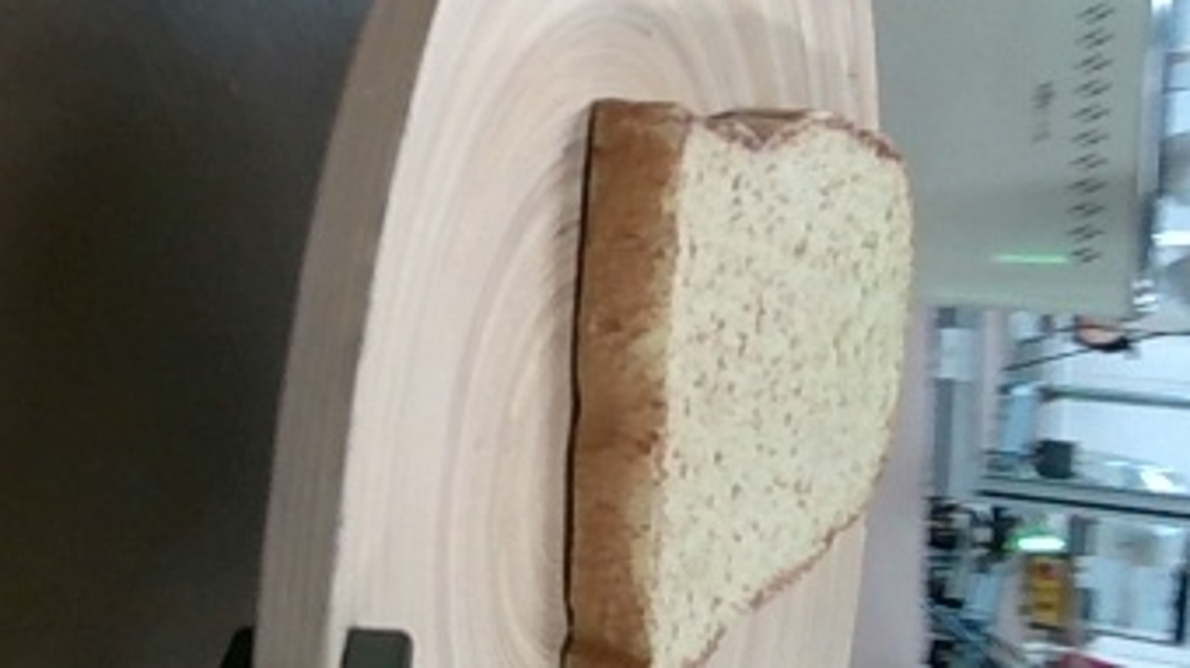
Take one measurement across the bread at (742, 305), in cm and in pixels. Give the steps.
Actual span ≈ 10.4 cm
Endpoints: (722, 633), (755, 113)
Apparent span = √((755 - 722)² + (633 - 113)²) = 521 px
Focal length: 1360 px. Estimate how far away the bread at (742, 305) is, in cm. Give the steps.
Depth = focal length × actual span / apparent span = 1360 × 10.4 / 521 = 27.1 cm
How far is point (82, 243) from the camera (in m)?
0.226
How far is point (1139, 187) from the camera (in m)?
0.739
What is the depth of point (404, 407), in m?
0.190
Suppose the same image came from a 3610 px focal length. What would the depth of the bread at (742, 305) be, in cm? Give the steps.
Depth = focal length × actual span / apparent span = 3610 × 10.4 / 521 = 72.1 cm
